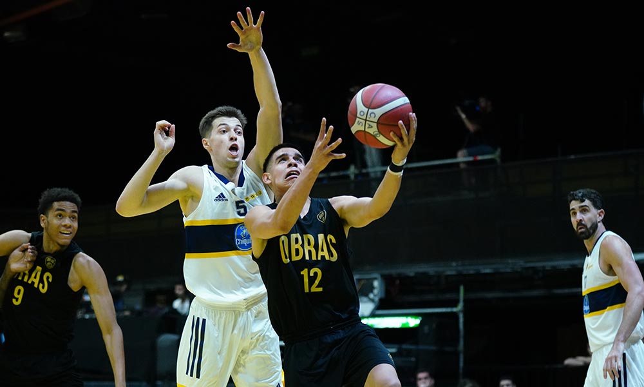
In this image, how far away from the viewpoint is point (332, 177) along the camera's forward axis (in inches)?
485

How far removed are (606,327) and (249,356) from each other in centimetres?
297

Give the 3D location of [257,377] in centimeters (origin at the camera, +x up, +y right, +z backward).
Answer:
(-115, -40, -524)

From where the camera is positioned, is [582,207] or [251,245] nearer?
[251,245]

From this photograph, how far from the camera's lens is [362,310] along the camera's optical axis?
1159 centimetres

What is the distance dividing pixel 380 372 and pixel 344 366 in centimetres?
26

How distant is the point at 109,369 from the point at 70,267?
19.5 feet

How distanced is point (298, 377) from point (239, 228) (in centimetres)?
130

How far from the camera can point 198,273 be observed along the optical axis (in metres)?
5.41

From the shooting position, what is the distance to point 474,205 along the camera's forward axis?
36.0ft

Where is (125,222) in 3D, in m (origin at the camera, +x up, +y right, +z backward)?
(-0.46, -3.12, -13.34)

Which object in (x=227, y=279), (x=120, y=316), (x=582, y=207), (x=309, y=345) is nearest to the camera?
(x=309, y=345)

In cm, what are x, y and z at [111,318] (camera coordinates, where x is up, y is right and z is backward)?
(-85, -143, -570)

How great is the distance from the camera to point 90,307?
43.3ft

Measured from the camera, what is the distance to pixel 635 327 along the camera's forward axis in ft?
20.7

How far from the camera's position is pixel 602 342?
21.6 feet

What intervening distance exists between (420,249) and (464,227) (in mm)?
676

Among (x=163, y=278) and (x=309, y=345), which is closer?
(x=309, y=345)

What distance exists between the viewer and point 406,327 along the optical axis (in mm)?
11797

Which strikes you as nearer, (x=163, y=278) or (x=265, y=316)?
(x=265, y=316)

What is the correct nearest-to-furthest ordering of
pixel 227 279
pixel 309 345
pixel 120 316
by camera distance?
pixel 309 345
pixel 227 279
pixel 120 316

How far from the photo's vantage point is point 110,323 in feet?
18.6

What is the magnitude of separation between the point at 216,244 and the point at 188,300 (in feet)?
22.4
